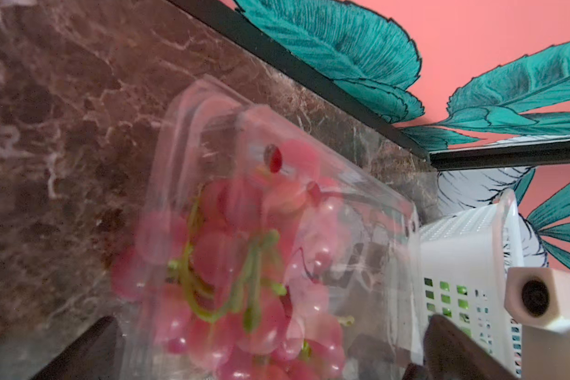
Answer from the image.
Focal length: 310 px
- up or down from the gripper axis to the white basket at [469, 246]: down
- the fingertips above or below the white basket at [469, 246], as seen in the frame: below
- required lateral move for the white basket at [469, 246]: right
